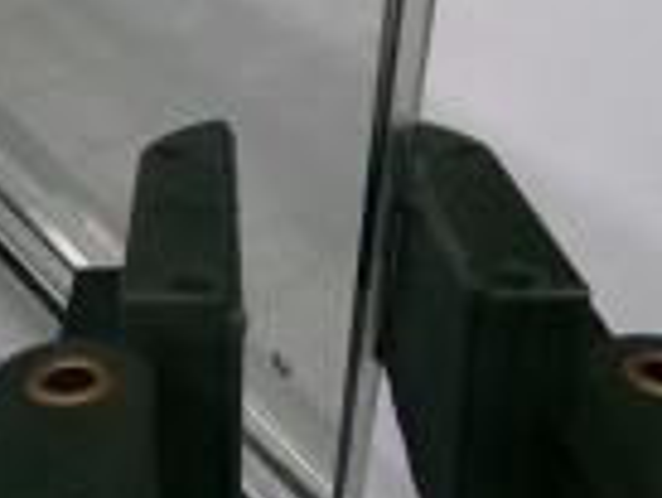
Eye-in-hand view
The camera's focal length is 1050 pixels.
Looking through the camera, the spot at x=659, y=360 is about 7.3 centimeters away.
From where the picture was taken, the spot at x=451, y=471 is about 8.3 centimeters away.
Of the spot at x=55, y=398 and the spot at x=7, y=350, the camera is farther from the spot at x=7, y=350.
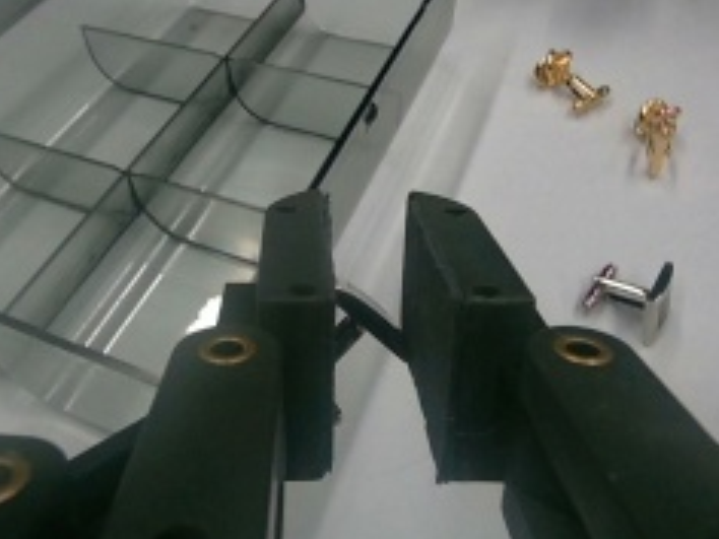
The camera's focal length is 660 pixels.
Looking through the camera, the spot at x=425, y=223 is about 9.7 centimeters away.
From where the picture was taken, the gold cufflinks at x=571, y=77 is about 24.0 centimeters away.
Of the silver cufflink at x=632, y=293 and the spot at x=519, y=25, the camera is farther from the spot at x=519, y=25.
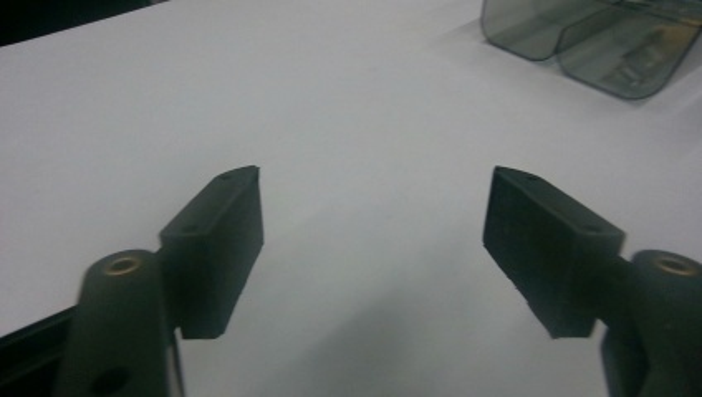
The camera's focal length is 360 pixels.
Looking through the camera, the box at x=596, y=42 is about 19.9 centimeters away.
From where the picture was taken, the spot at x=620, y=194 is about 15.6 centimeters away.
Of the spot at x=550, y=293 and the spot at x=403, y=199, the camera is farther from the spot at x=403, y=199.
